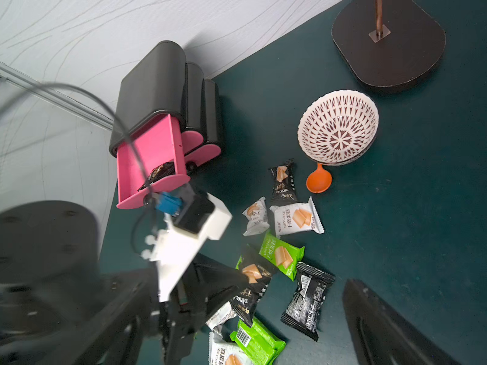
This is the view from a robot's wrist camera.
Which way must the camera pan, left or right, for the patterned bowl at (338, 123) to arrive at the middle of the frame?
right
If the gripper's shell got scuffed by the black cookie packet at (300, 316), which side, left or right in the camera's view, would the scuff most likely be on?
right
